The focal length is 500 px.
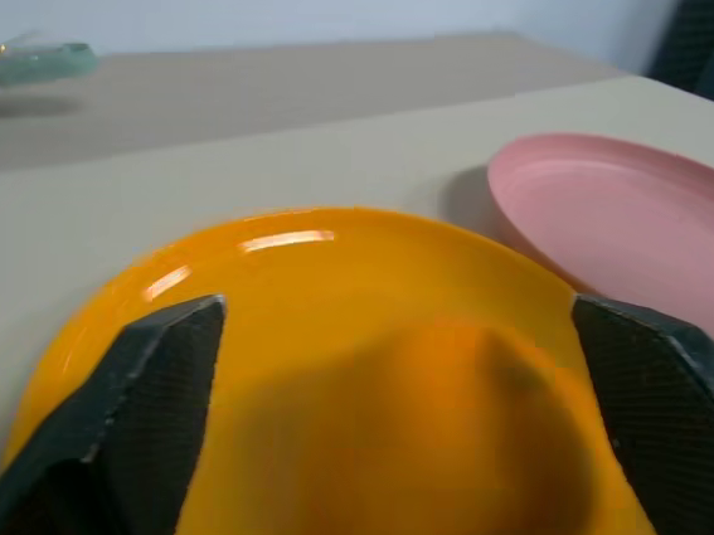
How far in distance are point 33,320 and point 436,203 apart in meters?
0.196

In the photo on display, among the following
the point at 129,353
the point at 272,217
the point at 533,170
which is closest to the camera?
the point at 129,353

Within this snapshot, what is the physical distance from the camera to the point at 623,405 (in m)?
0.083

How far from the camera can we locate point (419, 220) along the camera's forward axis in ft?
0.710

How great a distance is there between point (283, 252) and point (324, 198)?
0.232ft

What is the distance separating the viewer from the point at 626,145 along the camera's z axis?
32.9cm

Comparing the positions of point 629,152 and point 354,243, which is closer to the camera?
point 354,243

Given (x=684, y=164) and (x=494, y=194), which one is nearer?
(x=494, y=194)

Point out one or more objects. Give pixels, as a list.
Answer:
- fruit [448,450]

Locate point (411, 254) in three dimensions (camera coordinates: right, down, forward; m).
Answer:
(0.023, -0.005, 0.215)

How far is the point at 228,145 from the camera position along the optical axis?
1.002 feet

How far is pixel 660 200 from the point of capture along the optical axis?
310 millimetres

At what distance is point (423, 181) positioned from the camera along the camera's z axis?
0.294m

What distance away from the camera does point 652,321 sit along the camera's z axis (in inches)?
3.03

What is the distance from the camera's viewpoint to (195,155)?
11.43 inches

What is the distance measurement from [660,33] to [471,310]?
3.488 ft

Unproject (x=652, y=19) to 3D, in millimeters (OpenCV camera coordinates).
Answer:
(556, -467, 926)

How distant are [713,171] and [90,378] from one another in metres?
0.369
